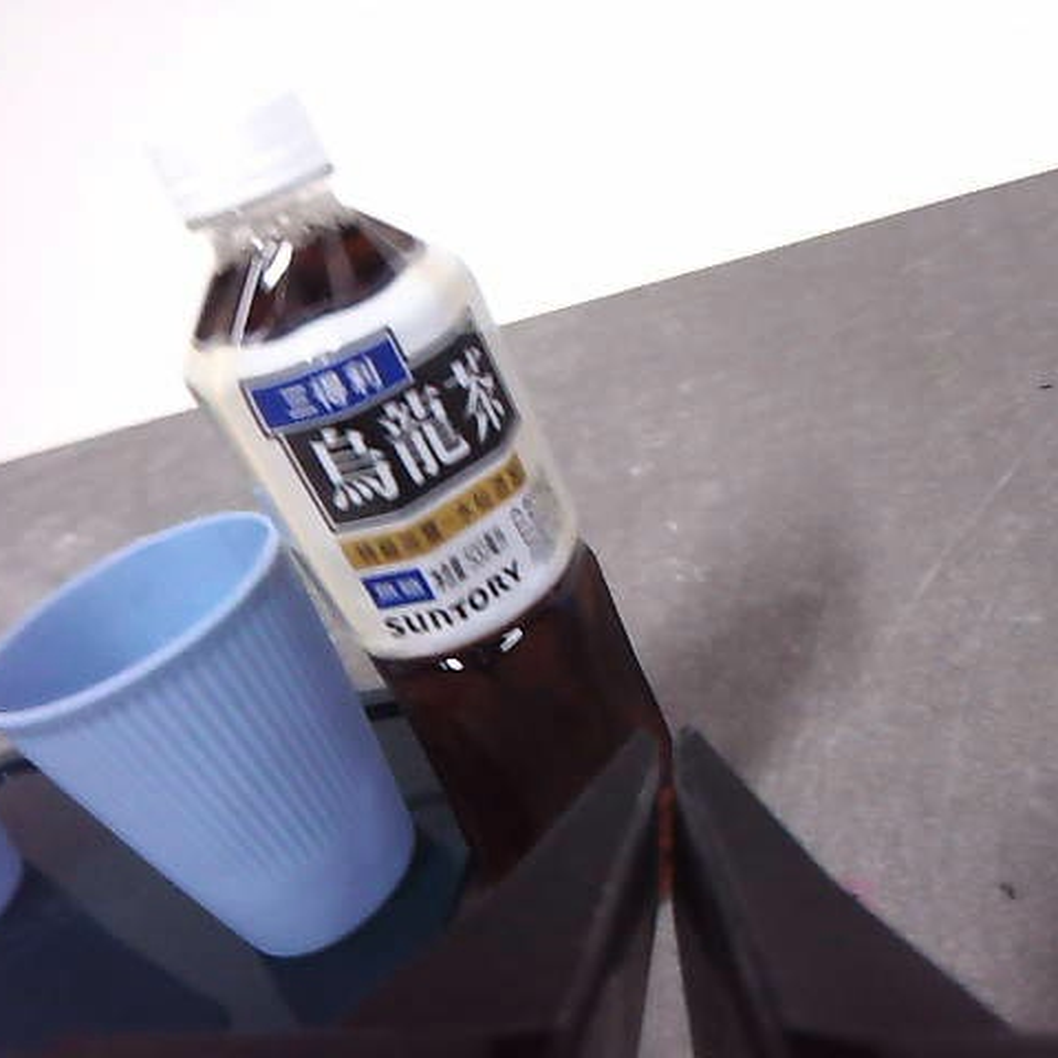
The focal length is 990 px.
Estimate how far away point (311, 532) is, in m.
0.214
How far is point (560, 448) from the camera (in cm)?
52.6
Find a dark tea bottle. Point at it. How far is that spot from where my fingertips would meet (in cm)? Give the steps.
Where the fingertips would meet: pixel (667, 764), depth: about 12.3 cm
Dark tea bottle: pixel (349, 364), depth: about 19.4 cm
Ahead = object depth - fingertip depth = 19.4 - 12.3 = 7.1 cm
Right of the fingertips: about -6.1 cm
Down from the fingertips: about -6.1 cm
Distance = sqrt(ahead^2 + right^2 + down^2) = sqrt(7.1^2 + (-6.1)^2 + (-6.1)^2) = 11.2 cm
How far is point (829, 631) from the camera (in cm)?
33.4
